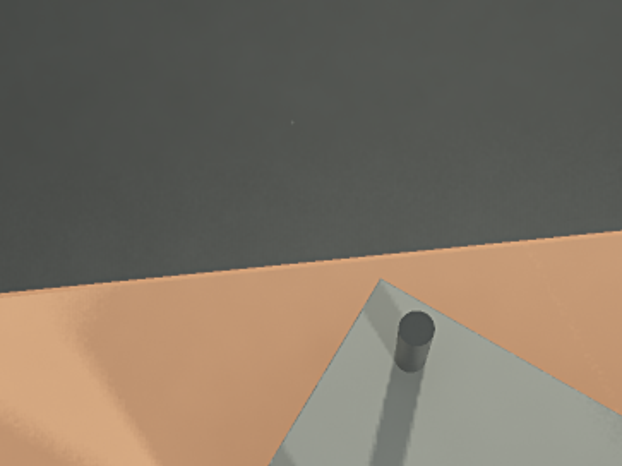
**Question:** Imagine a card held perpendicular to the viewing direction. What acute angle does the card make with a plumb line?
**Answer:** 74 degrees

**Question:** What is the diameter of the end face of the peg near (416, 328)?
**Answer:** 9 millimeters

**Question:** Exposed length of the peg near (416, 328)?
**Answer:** 42 millimeters

